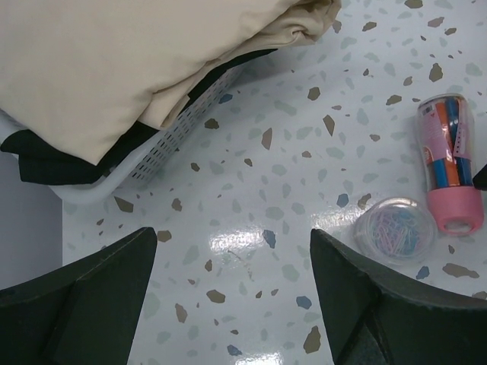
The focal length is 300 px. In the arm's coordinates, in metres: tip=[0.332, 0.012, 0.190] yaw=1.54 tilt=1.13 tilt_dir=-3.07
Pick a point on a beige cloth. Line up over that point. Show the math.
Beige cloth: pixel (90, 68)
Going straight down, the gripper lands at: (271, 254)
Gap right in the image: about -0.123 m
Gap up in the image: about 0.135 m
Image right, in the arm's axes = (cos(yaw), sin(yaw)) = (cos(1.54), sin(1.54)) = (0.031, 1.000)
Image up, in the arm's axes = (-sin(yaw), cos(yaw)) = (-1.000, 0.031)
Move = gap right * image right + gap up * image up = -0.123 * (0.031, 1.000) + 0.135 * (-1.000, 0.031) = (-0.139, -0.119) m
New position = tip + move = (0.332, 0.012) + (-0.139, -0.119) = (0.193, -0.107) m
Distance to move = sqrt((-0.139)^2 + (-0.119)^2) = 0.183 m
Lined up already (within 0.02 m)? 0.183 >= 0.02, so no
